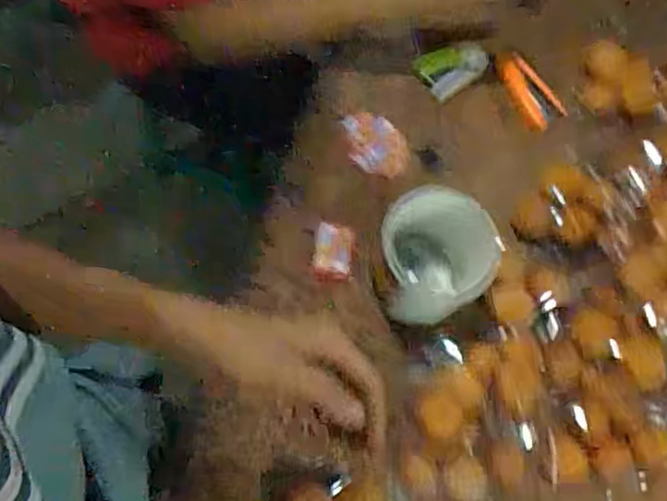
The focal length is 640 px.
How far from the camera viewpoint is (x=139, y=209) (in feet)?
2.410

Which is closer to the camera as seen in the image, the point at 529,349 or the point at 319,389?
the point at 319,389

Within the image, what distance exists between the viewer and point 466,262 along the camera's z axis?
72.3cm

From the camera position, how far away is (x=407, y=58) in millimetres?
815

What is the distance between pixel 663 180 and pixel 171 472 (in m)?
0.647

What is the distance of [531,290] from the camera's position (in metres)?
0.709

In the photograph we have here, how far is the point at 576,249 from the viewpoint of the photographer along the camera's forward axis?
28.04 inches

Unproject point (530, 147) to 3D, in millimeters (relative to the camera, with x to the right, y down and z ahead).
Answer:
(264, -138, 856)

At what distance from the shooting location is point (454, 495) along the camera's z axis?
64.0cm

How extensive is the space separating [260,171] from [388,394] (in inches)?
12.55

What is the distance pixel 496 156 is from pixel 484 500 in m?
0.445

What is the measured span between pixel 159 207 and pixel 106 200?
5.8cm

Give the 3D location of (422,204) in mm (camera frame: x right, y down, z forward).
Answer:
(90, -46, 642)

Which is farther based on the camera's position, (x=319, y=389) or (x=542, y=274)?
(x=542, y=274)

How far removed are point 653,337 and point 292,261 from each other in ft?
1.306

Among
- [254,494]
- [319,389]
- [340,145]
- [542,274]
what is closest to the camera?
[319,389]

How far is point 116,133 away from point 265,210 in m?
0.189

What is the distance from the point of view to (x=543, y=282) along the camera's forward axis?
710 mm

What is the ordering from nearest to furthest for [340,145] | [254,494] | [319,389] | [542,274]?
[319,389], [254,494], [542,274], [340,145]

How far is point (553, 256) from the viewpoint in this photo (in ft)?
2.341

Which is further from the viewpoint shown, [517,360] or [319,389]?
[517,360]

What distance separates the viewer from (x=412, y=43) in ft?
2.659

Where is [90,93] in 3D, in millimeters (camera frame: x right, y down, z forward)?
(-266, -172, 700)
